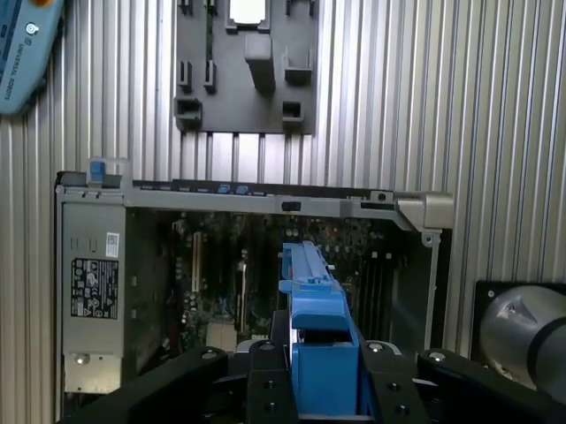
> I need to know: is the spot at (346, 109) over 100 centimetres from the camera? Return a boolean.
False
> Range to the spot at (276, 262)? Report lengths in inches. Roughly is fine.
That's 20 inches.
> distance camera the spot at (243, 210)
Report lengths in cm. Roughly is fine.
Looks like 35 centimetres.
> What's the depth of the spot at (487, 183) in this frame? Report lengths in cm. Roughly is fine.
The spot at (487, 183) sits about 52 centimetres away.
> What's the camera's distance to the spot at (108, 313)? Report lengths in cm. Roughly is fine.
Depth: 37 centimetres.
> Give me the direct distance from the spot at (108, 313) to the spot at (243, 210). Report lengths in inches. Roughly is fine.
7 inches or so.
